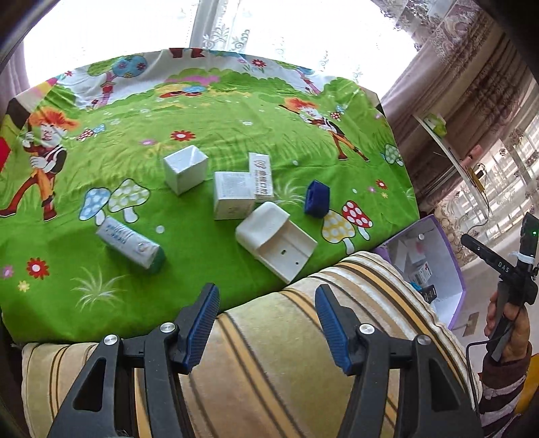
Prompt: Is the white plastic holder at (276, 238) or the white cube box at (185, 168) bigger in real life?
Response: the white plastic holder

Prompt: Left or right: in which direction does the white cube box at (185, 168) need to move to be horizontally centred, with the camera kept still?
Response: right

Prompt: what sideways direction should the white-green carton at (130, 244) move in to be centred in the image horizontally?
Response: right

Prompt: Is the blue box at (317, 199) too wide to go between the gripper's fingers at their full opening of 50 millimetres? Answer yes or no.
Response: no

